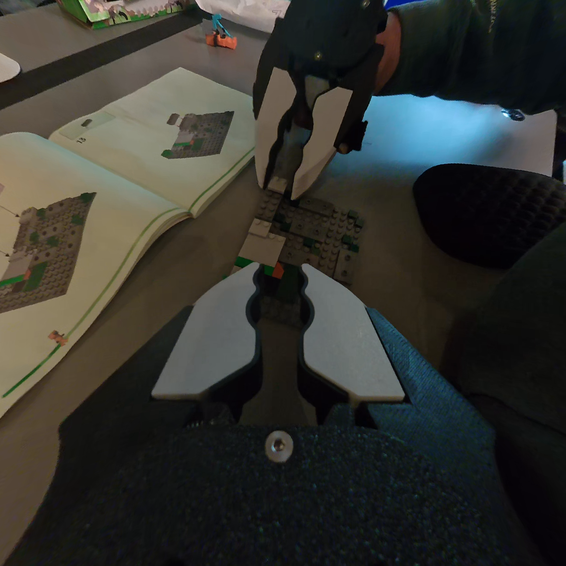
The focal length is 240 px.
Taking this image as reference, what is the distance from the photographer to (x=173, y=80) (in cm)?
30.8

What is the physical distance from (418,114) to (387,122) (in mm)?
59

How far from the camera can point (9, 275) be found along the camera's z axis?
0.565ft

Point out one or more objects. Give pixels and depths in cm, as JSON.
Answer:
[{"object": "black textured cushion", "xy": [490, 214], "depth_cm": 23.1}, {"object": "white tile", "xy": [263, 248], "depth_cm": 20.3}, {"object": "green box", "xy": [117, 15], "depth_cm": 35.3}, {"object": "open instruction booklet", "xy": [107, 183], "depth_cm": 19.8}, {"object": "dark grey studded baseplate", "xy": [318, 233], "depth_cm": 21.6}]

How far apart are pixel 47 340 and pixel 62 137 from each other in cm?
20.9

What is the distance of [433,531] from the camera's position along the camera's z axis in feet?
0.128

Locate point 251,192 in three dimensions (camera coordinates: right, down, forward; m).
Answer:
(-0.032, -0.091, 0.239)

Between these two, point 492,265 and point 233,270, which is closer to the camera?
point 233,270

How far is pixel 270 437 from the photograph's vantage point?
51mm

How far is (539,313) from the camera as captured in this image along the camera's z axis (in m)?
0.147

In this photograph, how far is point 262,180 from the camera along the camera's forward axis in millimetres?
222

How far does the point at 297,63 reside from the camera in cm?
19.2

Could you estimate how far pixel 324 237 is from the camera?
0.216m

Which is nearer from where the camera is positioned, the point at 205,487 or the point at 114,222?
the point at 205,487

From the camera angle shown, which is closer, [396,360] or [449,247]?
[396,360]

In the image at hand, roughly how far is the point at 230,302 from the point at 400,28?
0.294m

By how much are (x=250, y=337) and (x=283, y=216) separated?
0.163 meters

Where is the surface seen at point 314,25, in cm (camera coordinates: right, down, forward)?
(2.4, -19.4, 17.9)
